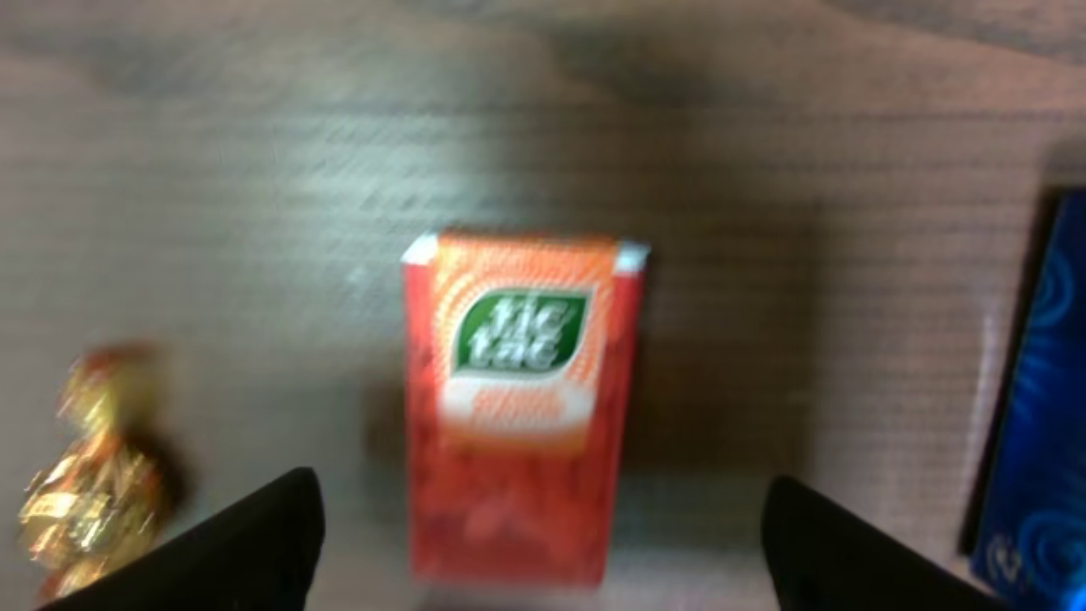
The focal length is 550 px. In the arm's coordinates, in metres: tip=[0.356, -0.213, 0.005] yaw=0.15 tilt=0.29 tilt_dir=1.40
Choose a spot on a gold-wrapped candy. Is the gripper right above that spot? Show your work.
Gold-wrapped candy: pixel (94, 476)
Going straight down, the gripper lands at: (532, 504)
Offset right in the picture ≈ -0.082 m
Offset up in the picture ≈ 0.003 m
Picture right, in the arm's axes = (cos(yaw), sin(yaw)) = (cos(0.15), sin(0.15)) = (0.989, 0.149)
Picture up, in the arm's axes = (-sin(yaw), cos(yaw)) = (-0.149, 0.989)
Move = offset right × picture right + offset up × picture up = -0.082 × (0.989, 0.149) + 0.003 × (-0.149, 0.989) = (-0.082, -0.009) m
Target = tip + move = (0.356, -0.213) + (-0.082, -0.009) = (0.274, -0.222) m
Distance to move = √((-0.082)² + (-0.009)²) = 0.082 m
Lined up (within 0.02 m)? 0.082 ≥ 0.02, so no
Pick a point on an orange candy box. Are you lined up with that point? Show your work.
Orange candy box: pixel (523, 399)
Going straight down, the gripper lands at: (532, 504)
Offset right in the picture ≈ -0.002 m
Offset up in the picture ≈ 0.021 m
Picture right, in the arm's axes = (cos(yaw), sin(yaw)) = (cos(0.15), sin(0.15)) = (0.989, 0.149)
Picture up, in the arm's axes = (-sin(yaw), cos(yaw)) = (-0.149, 0.989)
Move = offset right × picture right + offset up × picture up = -0.002 × (0.989, 0.149) + 0.021 × (-0.149, 0.989) = (-0.005, 0.020) m
Target = tip + move = (0.356, -0.213) + (-0.005, 0.020) = (0.351, -0.193) m
Distance to move = √((-0.005)² + 0.020²) = 0.021 m
Lined up (within 0.02 m)? 0.021 ≥ 0.02, so no
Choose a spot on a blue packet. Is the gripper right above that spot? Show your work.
Blue packet: pixel (1034, 408)
Going straight down, the gripper lands at: (532, 504)
Offset right in the picture ≈ 0.091 m
Offset up in the picture ≈ 0.017 m
Picture right, in the arm's axes = (cos(yaw), sin(yaw)) = (cos(0.15), sin(0.15)) = (0.989, 0.149)
Picture up, in the arm's axes = (-sin(yaw), cos(yaw)) = (-0.149, 0.989)
Move = offset right × picture right + offset up × picture up = 0.091 × (0.989, 0.149) + 0.017 × (-0.149, 0.989) = (0.087, 0.030) m
Target = tip + move = (0.356, -0.213) + (0.087, 0.030) = (0.443, -0.183) m
Distance to move = √(0.087² + 0.030²) = 0.092 m
Lined up (within 0.02 m)? 0.092 ≥ 0.02, so no
